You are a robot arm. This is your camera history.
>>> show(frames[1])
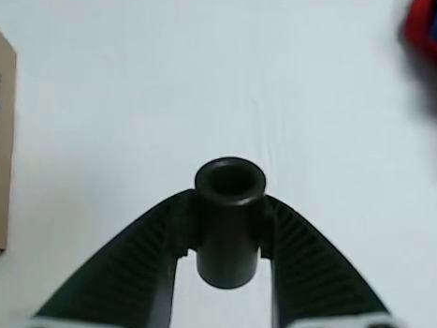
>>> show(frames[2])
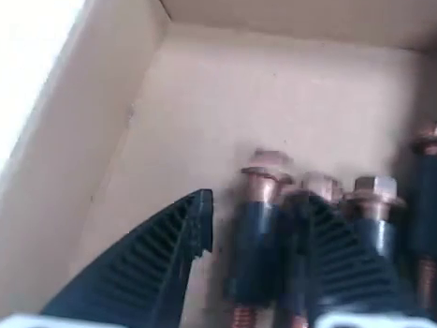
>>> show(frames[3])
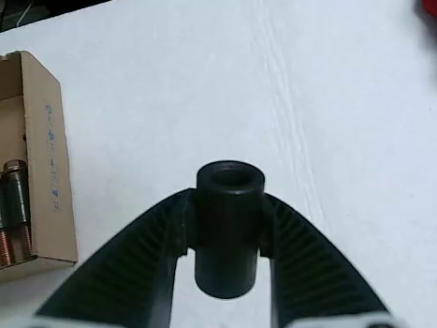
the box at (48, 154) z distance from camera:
31.1 centimetres
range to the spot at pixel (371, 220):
29.0 centimetres
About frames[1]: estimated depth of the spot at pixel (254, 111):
31.1 centimetres
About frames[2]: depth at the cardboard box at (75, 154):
17.5 centimetres
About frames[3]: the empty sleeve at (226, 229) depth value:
11.5 centimetres
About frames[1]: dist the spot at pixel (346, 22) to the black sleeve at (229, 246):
28.0 centimetres
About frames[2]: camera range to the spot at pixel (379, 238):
14.1 centimetres
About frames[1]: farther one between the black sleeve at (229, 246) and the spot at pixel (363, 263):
the spot at pixel (363, 263)
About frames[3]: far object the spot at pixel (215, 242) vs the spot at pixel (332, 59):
the spot at pixel (332, 59)
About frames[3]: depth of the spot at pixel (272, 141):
32.0 centimetres
